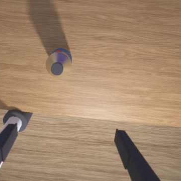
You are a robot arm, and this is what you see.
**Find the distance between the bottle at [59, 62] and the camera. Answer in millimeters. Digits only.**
387

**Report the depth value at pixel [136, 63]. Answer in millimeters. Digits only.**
548

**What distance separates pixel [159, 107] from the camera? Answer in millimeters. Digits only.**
614

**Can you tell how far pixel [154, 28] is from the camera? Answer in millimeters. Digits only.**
515

